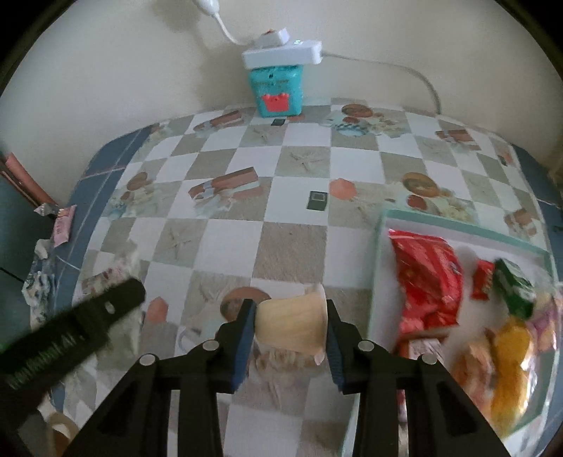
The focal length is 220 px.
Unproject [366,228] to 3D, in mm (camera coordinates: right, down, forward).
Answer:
(81, -20, 208)

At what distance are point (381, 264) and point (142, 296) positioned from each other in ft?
0.636

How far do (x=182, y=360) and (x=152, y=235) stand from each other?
22.8 centimetres

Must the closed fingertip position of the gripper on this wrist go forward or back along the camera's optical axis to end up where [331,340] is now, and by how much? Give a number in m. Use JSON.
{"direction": "back", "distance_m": 0.043}

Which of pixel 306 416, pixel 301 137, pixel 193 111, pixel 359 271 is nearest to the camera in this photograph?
pixel 306 416

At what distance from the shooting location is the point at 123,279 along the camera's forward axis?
109 mm

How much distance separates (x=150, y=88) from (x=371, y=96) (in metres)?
0.454

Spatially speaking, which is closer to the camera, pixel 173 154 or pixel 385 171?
pixel 385 171

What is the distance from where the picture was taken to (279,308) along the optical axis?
10.5 cm

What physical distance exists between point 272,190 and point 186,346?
192 mm

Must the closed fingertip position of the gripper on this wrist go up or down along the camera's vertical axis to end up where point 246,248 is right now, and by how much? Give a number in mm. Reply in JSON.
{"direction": "up", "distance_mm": 36}

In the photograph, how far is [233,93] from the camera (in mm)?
333

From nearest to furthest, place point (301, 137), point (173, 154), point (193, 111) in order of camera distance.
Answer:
1. point (301, 137)
2. point (173, 154)
3. point (193, 111)

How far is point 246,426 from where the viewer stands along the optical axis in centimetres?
14.2

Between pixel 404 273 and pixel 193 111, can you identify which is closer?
pixel 404 273

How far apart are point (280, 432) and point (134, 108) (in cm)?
64.7

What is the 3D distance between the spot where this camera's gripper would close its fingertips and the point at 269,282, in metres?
0.071

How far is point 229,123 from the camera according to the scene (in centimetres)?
32.3

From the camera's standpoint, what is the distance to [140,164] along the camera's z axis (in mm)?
320

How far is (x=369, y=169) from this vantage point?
239 millimetres

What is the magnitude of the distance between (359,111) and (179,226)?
1.076ft

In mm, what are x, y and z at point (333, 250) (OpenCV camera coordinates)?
(46, 2, 203)

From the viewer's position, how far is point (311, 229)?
215 millimetres

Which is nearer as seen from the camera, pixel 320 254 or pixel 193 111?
pixel 320 254

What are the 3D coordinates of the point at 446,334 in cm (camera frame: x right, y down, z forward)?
(13.6, 7.3, 13.5)

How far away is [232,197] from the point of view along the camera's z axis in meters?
0.247

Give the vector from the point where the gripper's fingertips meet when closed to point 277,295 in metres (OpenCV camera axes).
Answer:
(-0.008, 0.007, 0.063)
